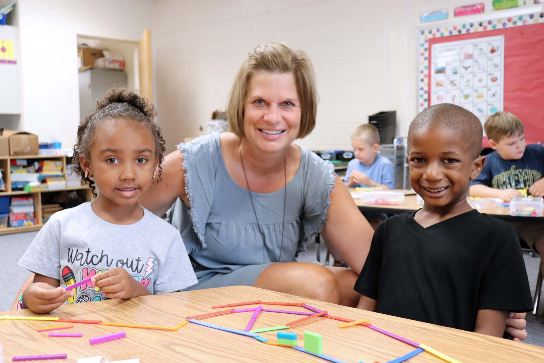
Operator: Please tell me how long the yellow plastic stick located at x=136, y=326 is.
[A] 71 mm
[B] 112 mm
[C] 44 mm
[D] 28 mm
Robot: B
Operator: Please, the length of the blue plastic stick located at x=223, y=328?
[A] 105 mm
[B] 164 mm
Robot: A
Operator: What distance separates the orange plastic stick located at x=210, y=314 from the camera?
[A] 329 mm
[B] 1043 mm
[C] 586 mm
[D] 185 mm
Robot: B
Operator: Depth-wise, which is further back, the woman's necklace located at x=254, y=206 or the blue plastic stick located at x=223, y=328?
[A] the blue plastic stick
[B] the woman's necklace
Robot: B
